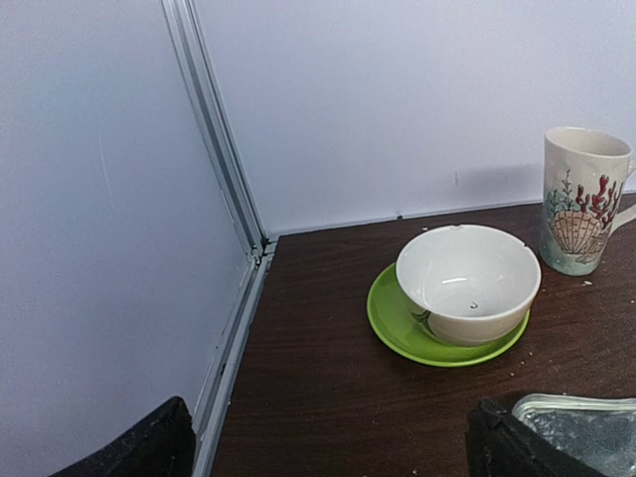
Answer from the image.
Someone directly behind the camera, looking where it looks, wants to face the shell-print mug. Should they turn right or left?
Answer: Right
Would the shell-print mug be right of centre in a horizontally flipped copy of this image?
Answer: No
